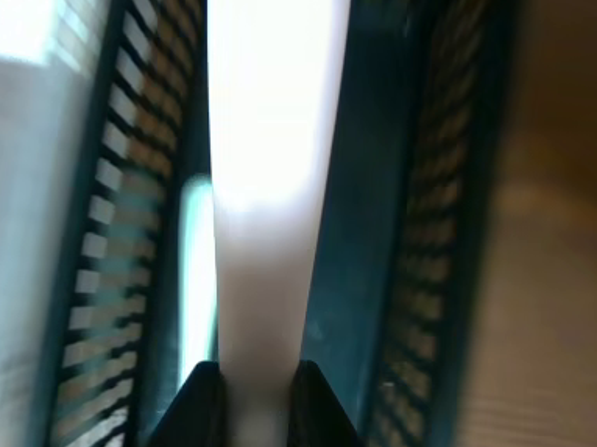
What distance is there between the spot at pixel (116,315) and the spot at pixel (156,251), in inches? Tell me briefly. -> Looks like 1.3 inches.
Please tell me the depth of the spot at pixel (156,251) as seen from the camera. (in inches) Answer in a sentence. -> The spot at pixel (156,251) sits about 8.3 inches away.
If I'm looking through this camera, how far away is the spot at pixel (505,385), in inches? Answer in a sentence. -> I'd estimate 8.8 inches.
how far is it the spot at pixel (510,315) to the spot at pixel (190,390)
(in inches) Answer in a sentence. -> I'd say 7.0 inches.
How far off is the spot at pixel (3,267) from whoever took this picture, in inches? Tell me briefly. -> Roughly 8.9 inches from the viewpoint.
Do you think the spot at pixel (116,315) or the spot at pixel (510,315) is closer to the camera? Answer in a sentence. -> The spot at pixel (116,315) is closer.
